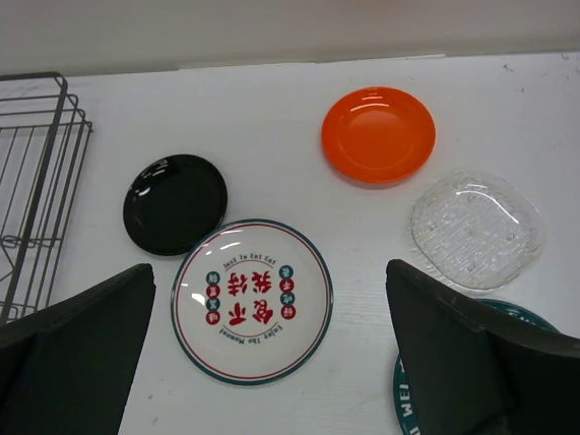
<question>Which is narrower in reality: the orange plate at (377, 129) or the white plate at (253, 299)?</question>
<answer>The orange plate</answer>
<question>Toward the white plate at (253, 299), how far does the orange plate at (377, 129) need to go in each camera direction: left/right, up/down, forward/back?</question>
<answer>Left by 169 mm, down by 225 mm, back by 60 mm</answer>
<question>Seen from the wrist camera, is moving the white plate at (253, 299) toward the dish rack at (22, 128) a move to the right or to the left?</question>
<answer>Left</answer>
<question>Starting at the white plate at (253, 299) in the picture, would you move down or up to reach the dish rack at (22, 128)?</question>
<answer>Up</answer>
